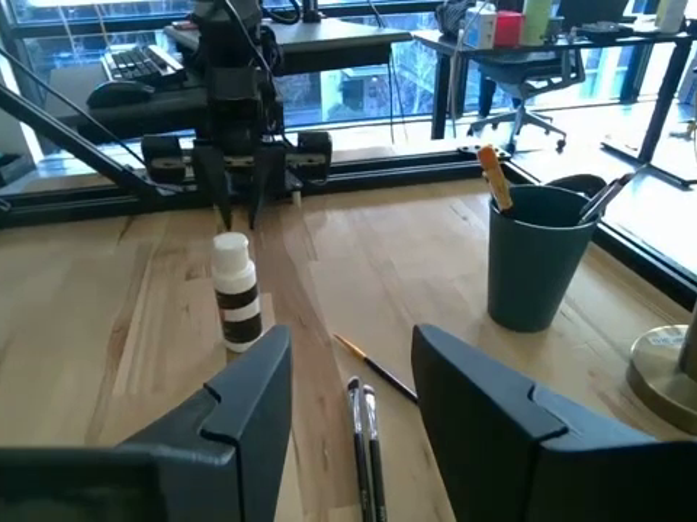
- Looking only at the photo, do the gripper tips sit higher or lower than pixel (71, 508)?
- Higher.
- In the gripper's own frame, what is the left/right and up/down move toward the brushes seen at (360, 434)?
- Right by 1.9 centimeters and down by 16.4 centimeters.
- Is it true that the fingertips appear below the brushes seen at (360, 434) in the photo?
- No.
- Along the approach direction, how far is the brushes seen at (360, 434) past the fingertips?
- 15.8 centimeters.
